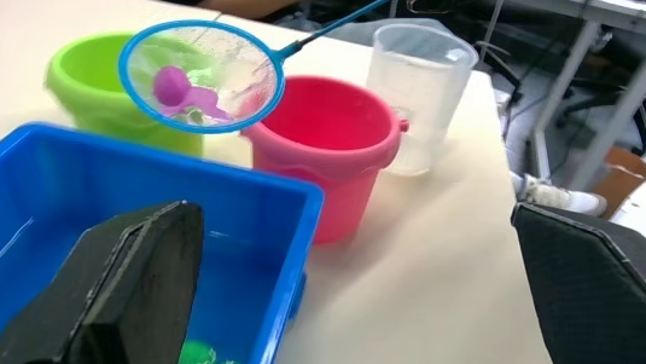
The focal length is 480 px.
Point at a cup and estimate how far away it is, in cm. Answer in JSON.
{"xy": [422, 65], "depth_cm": 37.1}
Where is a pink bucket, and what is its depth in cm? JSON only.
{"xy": [330, 134], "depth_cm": 38.4}
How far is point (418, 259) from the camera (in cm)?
36.7
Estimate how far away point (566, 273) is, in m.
0.08
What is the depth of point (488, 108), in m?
0.58
